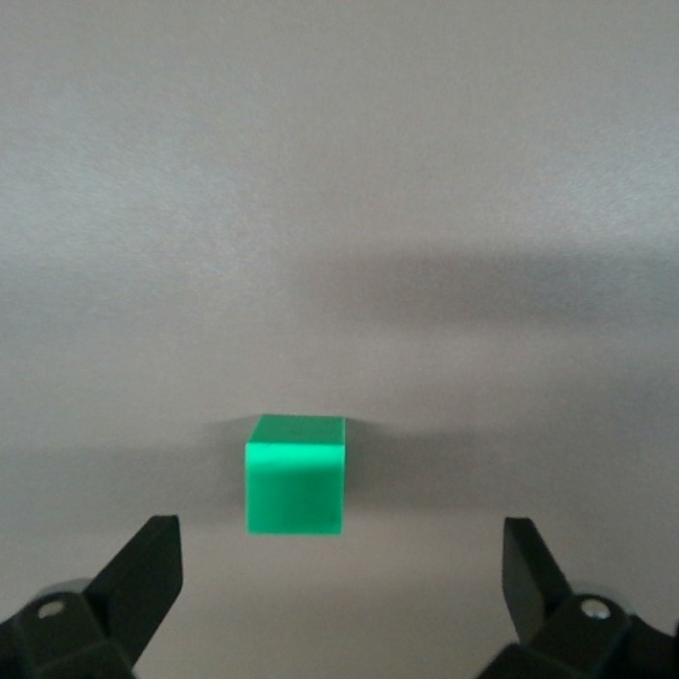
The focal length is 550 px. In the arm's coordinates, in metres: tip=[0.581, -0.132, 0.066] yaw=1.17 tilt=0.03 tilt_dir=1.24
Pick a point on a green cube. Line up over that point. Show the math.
Green cube: at (296, 474)
Where the gripper would land: (345, 519)
Gap right in the image ≈ -0.016 m
Gap up in the image ≈ 0.017 m
Image right, in the arm's axes = (cos(yaw), sin(yaw)) = (cos(1.17), sin(1.17)) = (0.390, 0.921)
Image up, in the arm's axes = (-sin(yaw), cos(yaw)) = (-0.921, 0.390)
Move = gap right × image right + gap up × image up = -0.016 × (0.390, 0.921) + 0.017 × (-0.921, 0.390) = (-0.022, -0.008) m
New position = tip + move = (0.581, -0.132) + (-0.022, -0.008) = (0.559, -0.140) m
Length of the move = √((-0.022)² + (-0.008)²) = 0.023 m
Lined up already (within 0.02 m)? 0.023 ≥ 0.02, so no
